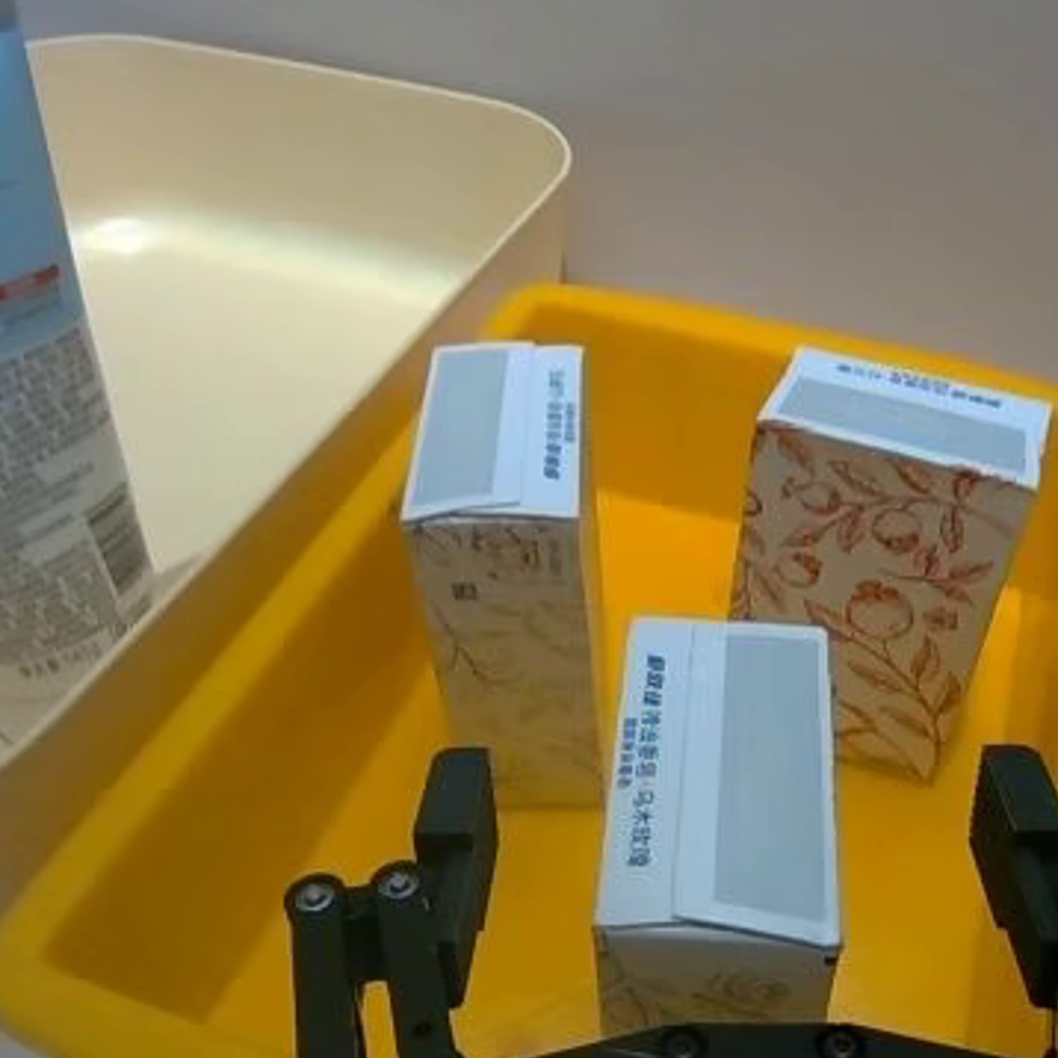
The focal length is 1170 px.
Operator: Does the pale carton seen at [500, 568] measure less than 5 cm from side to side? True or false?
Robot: True
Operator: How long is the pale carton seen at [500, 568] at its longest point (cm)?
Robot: Tip to tip, the pale carton seen at [500, 568] measures about 10.0 cm.
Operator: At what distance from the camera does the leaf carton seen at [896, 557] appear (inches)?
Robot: The camera is separated from the leaf carton seen at [896, 557] by 10.2 in.
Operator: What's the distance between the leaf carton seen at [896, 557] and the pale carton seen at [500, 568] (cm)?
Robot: In the real scene, the leaf carton seen at [896, 557] and the pale carton seen at [500, 568] are separated by 8.9 cm, point to point.
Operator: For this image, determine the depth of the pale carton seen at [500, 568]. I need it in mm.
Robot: Looking through the camera, the pale carton seen at [500, 568] is about 229 mm away.
